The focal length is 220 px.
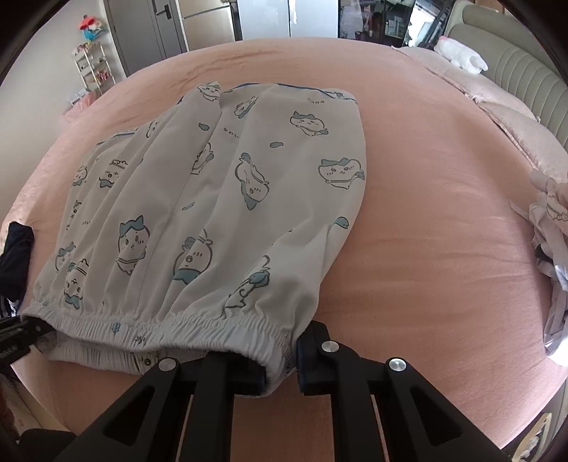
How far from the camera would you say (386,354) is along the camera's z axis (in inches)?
4.15

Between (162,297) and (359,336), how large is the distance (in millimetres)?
116

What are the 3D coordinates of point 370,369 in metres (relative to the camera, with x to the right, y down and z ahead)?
(0.031, 0.045, 0.068)

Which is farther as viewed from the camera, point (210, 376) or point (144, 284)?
point (144, 284)

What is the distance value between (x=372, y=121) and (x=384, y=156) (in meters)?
0.073

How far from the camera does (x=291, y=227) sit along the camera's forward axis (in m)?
0.132

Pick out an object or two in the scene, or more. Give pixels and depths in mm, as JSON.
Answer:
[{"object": "bed", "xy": [426, 178], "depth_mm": 166}, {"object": "shorts", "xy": [220, 199], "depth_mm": 138}]

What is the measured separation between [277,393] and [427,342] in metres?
0.093

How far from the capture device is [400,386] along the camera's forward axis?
5.3cm

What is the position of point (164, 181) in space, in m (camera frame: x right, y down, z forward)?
(-0.096, -0.053, 0.149)

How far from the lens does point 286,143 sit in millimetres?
169

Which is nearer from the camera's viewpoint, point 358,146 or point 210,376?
point 210,376

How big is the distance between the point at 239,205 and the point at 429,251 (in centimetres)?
13.5

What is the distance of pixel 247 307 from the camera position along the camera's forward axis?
9.2 cm

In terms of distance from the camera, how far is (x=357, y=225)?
146mm

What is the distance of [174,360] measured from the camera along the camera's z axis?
66mm

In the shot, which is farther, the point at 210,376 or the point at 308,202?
the point at 308,202

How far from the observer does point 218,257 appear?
120 millimetres
